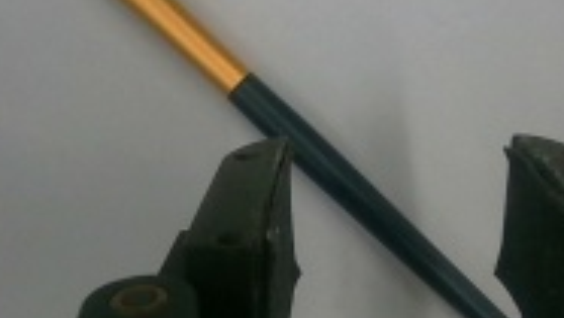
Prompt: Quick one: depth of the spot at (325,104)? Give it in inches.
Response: Roughly 5.6in.

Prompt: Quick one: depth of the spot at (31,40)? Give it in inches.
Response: Roughly 5.6in.

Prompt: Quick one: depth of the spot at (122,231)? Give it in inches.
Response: Roughly 5.5in.

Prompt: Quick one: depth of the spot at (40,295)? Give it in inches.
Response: Roughly 5.5in.

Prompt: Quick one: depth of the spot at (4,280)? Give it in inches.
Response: Roughly 5.5in.

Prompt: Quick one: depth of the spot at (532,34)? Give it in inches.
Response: Roughly 5.7in.

